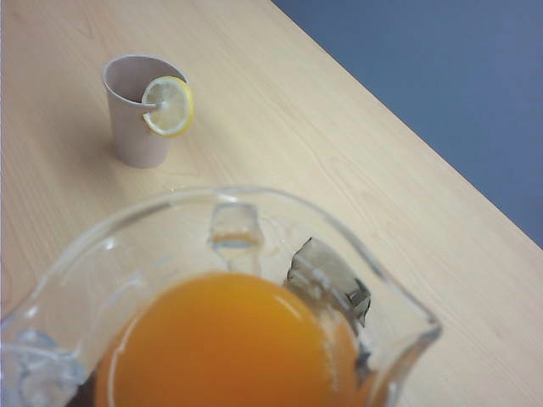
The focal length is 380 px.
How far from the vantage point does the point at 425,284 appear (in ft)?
1.429

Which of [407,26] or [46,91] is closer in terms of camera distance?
[46,91]

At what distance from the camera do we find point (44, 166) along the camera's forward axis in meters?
0.375

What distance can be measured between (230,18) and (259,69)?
146mm

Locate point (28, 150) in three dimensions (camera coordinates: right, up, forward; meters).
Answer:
(-0.243, 0.051, 0.380)

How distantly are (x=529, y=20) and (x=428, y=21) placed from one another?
131 mm

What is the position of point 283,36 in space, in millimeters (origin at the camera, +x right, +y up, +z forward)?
(13, 298, 693)

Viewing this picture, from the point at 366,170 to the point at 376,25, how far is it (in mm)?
258

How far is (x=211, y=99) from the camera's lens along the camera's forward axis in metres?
0.519

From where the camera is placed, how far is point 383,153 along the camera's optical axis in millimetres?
568

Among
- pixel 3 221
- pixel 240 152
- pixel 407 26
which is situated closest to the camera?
pixel 3 221

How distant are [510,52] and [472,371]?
392 millimetres

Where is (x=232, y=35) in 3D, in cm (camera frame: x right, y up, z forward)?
(-7.3, 27.6, 64.0)

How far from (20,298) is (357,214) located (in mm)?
347

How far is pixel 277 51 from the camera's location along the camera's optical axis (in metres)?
0.654

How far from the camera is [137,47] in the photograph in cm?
53.8

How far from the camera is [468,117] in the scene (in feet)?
1.846

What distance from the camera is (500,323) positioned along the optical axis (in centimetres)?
43.5

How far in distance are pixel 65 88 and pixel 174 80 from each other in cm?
19.3

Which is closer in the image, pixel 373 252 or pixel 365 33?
pixel 373 252

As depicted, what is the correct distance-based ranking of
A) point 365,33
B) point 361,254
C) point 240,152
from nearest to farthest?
point 361,254 → point 240,152 → point 365,33

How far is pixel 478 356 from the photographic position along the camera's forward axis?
0.398 metres

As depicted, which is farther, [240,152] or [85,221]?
[240,152]
